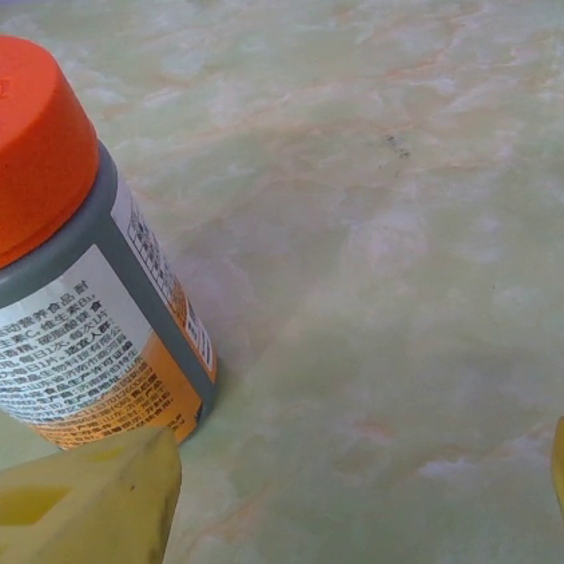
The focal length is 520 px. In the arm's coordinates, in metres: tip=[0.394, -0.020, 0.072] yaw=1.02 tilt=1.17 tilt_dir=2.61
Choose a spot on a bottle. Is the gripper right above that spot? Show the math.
Bottle: at (38, 258)
Spot straight below the gripper: (378, 532)
Error right in the picture ≈ -0.055 m
Error up in the picture ≈ 0.024 m
Picture right, in the arm's axes = (cos(yaw), sin(yaw)) = (cos(1.02), sin(1.02)) = (0.523, 0.852)
Picture up, in the arm's axes = (-sin(yaw), cos(yaw)) = (-0.852, 0.523)
Move = error right × picture right + error up × picture up = -0.055 × (0.523, 0.852) + 0.024 × (-0.852, 0.523) = (-0.049, -0.034) m
New position = tip + move = (0.394, -0.020) + (-0.049, -0.034) = (0.345, -0.054) m
Length of the move = √((-0.049)² + (-0.034)²) = 0.060 m
Lined up (within 0.02 m)? 0.060 ≥ 0.02, so no
